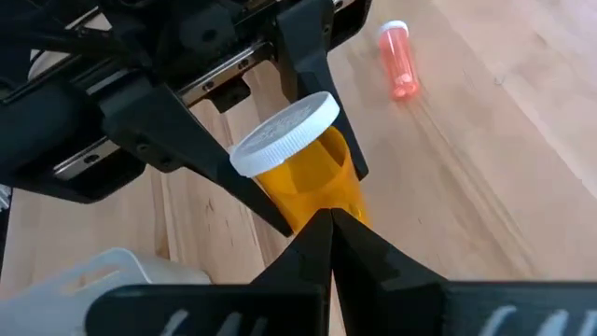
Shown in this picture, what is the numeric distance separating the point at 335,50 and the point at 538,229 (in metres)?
0.21

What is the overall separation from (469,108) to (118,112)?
226 mm

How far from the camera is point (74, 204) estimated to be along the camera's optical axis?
338mm

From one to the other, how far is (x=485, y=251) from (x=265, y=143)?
17.0 cm

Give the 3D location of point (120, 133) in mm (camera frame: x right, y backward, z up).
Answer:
(-67, -109, 12)

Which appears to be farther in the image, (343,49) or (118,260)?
(343,49)

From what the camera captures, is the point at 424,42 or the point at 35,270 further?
the point at 35,270

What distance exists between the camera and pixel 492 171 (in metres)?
0.21

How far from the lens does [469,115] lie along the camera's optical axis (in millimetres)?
225

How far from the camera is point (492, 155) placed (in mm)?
210

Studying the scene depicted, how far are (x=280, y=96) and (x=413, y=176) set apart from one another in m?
0.15

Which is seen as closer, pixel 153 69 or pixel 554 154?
pixel 153 69

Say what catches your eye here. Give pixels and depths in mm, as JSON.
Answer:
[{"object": "held bottle", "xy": [303, 177], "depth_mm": 108}]

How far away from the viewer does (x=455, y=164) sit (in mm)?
216

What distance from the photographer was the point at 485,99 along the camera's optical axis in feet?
0.74

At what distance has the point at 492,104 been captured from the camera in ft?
0.73

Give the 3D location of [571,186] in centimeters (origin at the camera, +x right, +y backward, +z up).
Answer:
(16.7, -18.9, -1.2)

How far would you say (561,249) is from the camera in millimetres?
180
